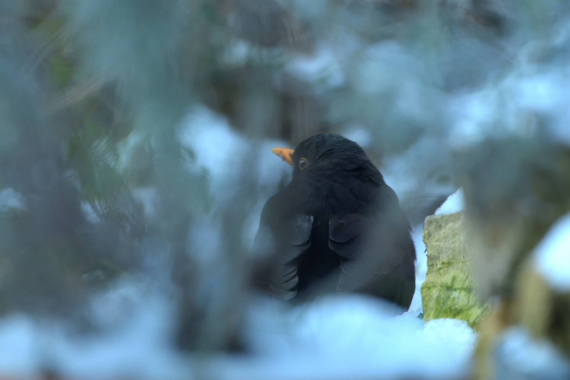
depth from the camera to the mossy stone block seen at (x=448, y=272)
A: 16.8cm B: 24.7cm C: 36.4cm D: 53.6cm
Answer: D
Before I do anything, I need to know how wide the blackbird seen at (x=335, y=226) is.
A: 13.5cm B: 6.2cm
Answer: A
